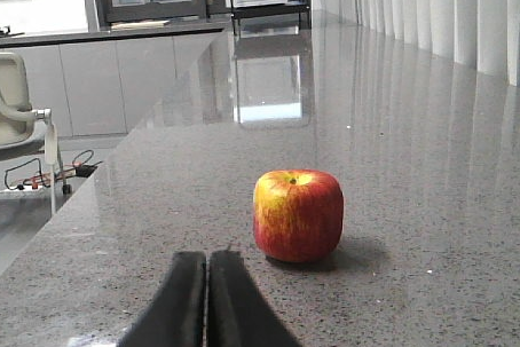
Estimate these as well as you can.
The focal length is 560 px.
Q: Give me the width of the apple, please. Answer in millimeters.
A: Close to 64 millimetres.
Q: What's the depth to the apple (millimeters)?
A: 403 millimetres from the camera.
